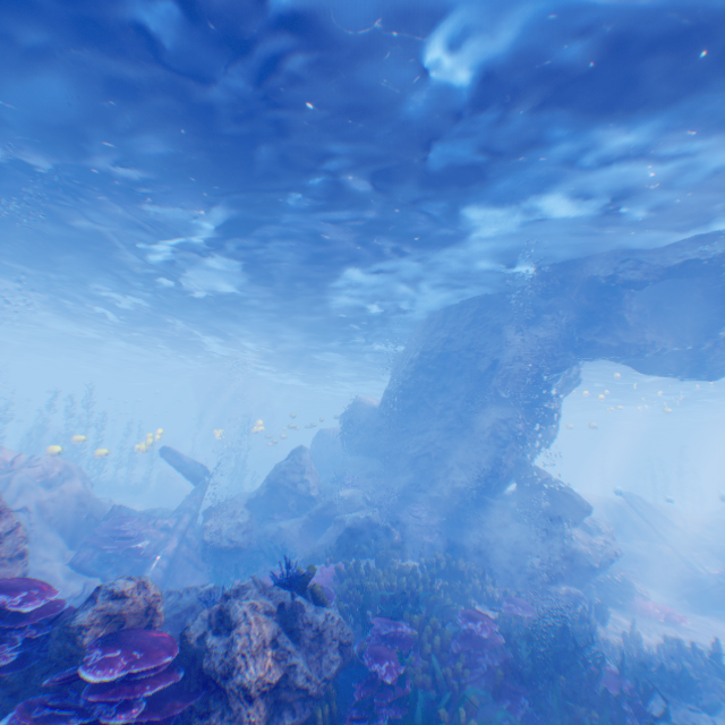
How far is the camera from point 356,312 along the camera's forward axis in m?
20.5

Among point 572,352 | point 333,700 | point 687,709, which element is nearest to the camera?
point 333,700

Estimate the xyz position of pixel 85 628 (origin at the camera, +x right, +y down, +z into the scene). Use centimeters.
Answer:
(-345, 331, 452)

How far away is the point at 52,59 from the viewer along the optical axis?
24.4 feet

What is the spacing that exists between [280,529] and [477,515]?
8614 mm

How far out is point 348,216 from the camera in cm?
1180

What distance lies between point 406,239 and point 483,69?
20.0 ft

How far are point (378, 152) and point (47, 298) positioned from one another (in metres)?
24.7

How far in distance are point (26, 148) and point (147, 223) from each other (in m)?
3.64

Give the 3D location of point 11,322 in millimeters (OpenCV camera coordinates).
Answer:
(-29076, -3335, 30062)

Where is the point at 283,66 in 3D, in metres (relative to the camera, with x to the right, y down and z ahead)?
(-1.55, -5.84, 7.15)

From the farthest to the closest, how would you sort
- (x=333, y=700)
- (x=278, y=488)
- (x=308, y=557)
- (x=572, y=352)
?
(x=278, y=488)
(x=572, y=352)
(x=308, y=557)
(x=333, y=700)

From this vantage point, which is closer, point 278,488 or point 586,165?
point 586,165

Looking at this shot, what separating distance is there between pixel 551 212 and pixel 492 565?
12869 millimetres

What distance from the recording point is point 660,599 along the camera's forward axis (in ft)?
58.5

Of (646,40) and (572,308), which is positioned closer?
(646,40)

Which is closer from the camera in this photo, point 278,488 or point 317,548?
point 317,548

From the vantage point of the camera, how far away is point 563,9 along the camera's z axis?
585 cm

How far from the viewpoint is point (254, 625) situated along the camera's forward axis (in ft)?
16.1

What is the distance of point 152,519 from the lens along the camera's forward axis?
45.9ft

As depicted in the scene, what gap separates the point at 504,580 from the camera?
13.7 metres

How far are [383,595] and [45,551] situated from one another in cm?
1053

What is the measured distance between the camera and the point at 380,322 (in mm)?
21844
